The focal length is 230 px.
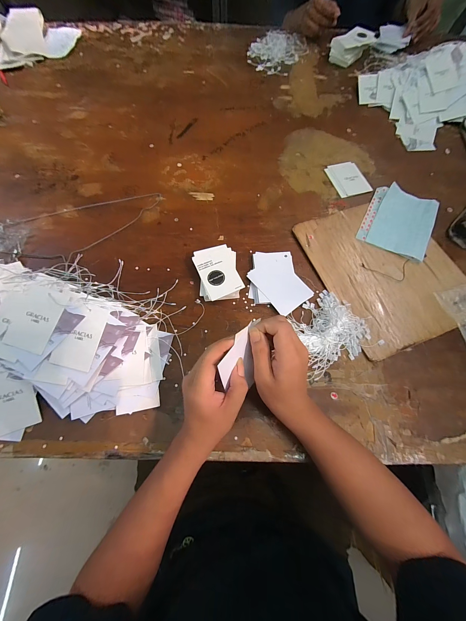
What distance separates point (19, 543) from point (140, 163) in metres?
1.321

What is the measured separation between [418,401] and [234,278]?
0.339 metres

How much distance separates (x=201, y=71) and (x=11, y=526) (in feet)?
5.345

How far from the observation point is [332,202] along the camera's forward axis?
0.490 meters

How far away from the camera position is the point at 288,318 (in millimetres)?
395

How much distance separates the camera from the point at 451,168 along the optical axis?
1.736ft

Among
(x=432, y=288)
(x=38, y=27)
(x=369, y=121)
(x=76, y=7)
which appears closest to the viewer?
(x=432, y=288)

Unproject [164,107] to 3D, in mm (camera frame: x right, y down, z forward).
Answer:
(-179, -528, 605)

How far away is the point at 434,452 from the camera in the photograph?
32.5 cm

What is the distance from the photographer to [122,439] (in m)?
0.327

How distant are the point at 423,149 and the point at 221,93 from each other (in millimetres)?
530

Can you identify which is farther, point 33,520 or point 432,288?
point 33,520

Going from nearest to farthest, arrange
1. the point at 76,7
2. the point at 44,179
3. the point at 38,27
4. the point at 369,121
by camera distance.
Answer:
1. the point at 44,179
2. the point at 369,121
3. the point at 38,27
4. the point at 76,7

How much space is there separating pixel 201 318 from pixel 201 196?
28.0 cm

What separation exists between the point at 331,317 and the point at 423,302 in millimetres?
173

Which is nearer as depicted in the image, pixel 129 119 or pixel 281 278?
pixel 281 278

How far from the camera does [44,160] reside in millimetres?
542

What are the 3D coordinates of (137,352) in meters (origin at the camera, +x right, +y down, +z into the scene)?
(-0.146, 0.065, 0.357)

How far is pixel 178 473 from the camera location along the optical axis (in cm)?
26.3

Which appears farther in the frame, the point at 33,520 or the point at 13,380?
the point at 33,520

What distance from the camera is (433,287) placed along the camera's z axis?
0.411 m

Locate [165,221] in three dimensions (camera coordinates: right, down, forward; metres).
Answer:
(-0.140, -0.182, 0.478)

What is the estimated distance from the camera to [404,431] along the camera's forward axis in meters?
0.335
